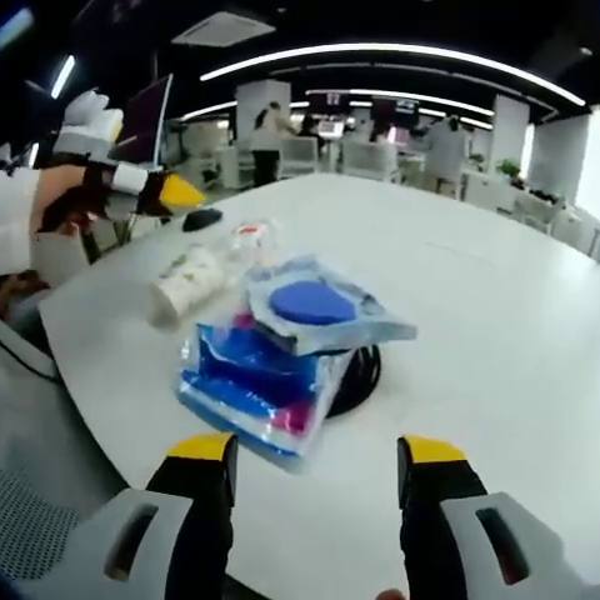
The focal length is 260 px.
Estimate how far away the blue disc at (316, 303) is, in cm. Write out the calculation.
True span ≈ 8.1 cm
Endpoints: (270, 303), (351, 303)
Span in pixels = 351 - 270 = 81 px
Distance = focal length · true span / span in pixels = 260 · 8.1 / 81 = 26.0 cm
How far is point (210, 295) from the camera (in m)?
0.327
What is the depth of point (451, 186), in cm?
236.4
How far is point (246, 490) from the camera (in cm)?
14.9
